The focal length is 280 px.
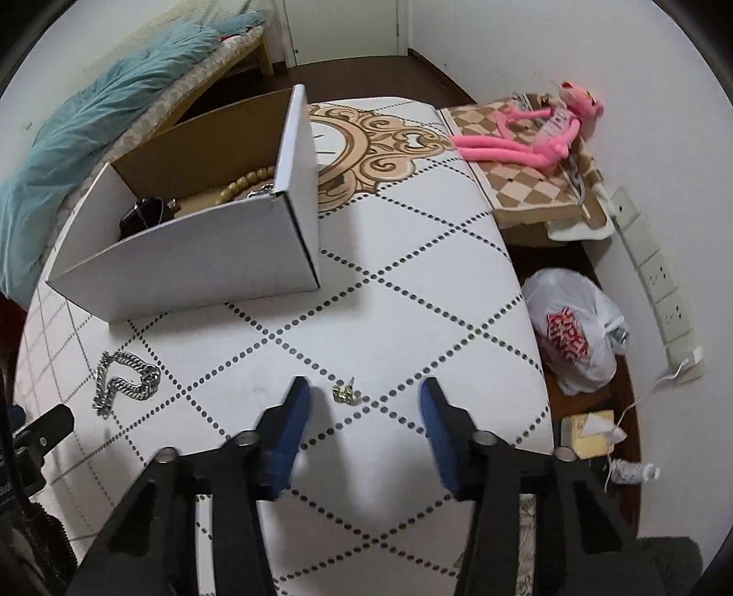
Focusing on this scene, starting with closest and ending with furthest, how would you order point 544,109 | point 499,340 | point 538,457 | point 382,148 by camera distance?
point 538,457 → point 499,340 → point 382,148 → point 544,109

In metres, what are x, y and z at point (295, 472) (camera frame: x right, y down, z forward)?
(-0.032, 0.075, 0.114)

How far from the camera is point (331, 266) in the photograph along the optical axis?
159mm

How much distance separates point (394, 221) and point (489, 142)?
0.579 metres

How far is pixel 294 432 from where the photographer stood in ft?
0.295

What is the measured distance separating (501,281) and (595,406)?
635 millimetres

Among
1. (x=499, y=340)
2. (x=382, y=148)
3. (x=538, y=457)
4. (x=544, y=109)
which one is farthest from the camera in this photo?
(x=544, y=109)

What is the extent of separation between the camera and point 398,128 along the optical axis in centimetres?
22.1

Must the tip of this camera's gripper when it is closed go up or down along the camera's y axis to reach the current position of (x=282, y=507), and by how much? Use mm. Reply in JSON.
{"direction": "down", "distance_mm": 57}

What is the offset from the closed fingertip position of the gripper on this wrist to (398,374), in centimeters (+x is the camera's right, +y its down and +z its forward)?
(1.5, -0.7, 0.3)

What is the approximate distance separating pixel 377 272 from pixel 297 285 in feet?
0.145

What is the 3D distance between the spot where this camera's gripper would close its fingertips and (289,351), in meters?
0.044

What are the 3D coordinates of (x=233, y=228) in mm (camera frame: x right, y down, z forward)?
(-51, -33, 99)

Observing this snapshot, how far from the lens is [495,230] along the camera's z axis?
0.167m

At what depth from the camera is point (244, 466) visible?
0.208 ft

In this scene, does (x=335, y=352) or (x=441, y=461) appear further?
(x=335, y=352)

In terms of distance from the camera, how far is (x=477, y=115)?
0.598 meters

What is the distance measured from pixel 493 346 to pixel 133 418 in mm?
219

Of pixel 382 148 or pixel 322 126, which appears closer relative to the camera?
pixel 382 148

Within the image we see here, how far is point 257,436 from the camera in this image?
0.075 metres

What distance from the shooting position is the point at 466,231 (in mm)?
165

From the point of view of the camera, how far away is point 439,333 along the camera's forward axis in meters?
0.139

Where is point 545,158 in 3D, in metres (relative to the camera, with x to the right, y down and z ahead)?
(0.434, -0.367, 0.500)

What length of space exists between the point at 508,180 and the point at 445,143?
408 millimetres

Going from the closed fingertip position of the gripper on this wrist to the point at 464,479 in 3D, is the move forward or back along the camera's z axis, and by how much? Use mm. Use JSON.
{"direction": "back", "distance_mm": 66}

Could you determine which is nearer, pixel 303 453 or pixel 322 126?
pixel 303 453

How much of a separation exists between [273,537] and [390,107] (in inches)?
14.42
